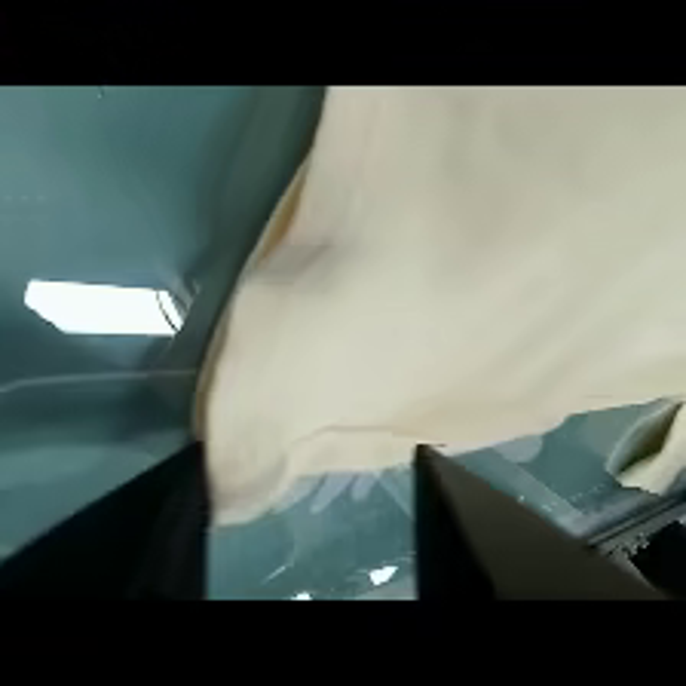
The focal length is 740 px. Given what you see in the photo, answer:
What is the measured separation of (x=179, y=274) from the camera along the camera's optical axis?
0.143 m

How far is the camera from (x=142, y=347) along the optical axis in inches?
5.92

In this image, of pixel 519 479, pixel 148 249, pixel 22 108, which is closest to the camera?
pixel 22 108

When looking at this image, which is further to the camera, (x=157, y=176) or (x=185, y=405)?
(x=185, y=405)

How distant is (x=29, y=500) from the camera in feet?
0.527

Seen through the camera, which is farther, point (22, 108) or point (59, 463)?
point (59, 463)

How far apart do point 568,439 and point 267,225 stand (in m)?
0.255

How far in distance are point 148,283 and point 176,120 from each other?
3.3cm

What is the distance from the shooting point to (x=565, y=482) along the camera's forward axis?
1.315ft

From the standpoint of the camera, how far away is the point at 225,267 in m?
0.149

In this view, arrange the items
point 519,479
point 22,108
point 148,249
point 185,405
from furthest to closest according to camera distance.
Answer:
1. point 519,479
2. point 185,405
3. point 148,249
4. point 22,108

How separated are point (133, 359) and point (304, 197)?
48 mm

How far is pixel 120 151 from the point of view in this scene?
12.0 centimetres

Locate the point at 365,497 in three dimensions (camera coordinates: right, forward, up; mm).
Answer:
(17, 262, -51)

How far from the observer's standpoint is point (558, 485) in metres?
0.398

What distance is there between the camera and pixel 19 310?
0.128m

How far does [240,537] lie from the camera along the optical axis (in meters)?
0.230

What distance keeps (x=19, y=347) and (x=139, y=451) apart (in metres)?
0.046

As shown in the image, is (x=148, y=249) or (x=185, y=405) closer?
(x=148, y=249)

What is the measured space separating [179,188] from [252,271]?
0.027m

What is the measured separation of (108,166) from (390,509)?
0.639 feet

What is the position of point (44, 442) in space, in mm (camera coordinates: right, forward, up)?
(-57, 152, -18)

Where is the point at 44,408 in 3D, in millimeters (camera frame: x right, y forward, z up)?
(-55, 146, -11)
